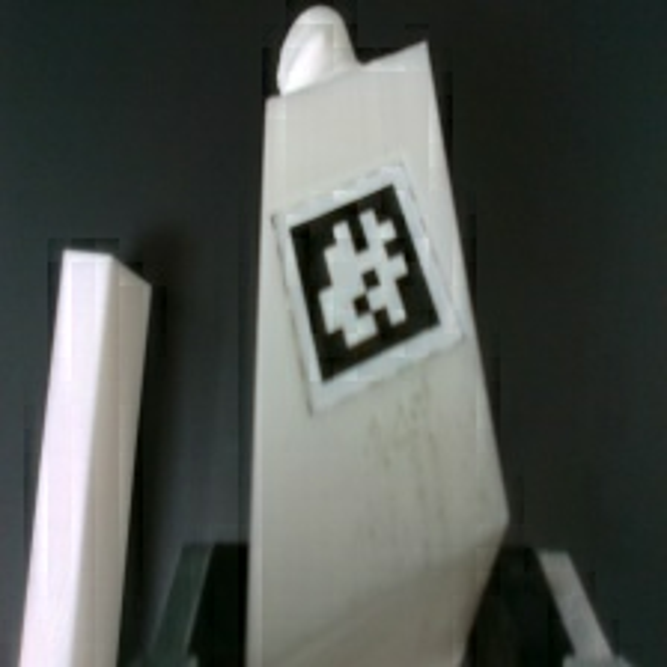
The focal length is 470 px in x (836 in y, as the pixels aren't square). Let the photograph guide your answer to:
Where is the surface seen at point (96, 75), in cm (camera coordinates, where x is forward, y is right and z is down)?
(22.7, -11.6, -6.8)

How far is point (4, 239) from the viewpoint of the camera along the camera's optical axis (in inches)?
8.86

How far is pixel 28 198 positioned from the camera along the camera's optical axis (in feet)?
0.74

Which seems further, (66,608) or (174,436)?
(174,436)

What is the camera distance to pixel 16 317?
220 millimetres

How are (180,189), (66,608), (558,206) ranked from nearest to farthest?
(66,608) → (558,206) → (180,189)

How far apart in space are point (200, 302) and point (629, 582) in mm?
181

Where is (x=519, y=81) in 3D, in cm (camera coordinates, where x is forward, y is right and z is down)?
(19.8, 7.6, -5.8)

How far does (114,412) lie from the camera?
18.8 cm

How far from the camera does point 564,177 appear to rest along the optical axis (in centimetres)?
19.1

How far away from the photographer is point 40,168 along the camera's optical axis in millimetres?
226

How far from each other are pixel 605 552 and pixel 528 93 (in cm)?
10.6

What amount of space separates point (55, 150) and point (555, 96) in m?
0.23

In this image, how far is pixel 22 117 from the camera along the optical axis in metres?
0.23

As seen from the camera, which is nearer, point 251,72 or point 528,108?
point 528,108

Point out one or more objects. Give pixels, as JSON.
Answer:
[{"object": "stool leg", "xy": [364, 284]}]

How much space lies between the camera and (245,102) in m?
0.21

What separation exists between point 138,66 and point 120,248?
0.05 metres
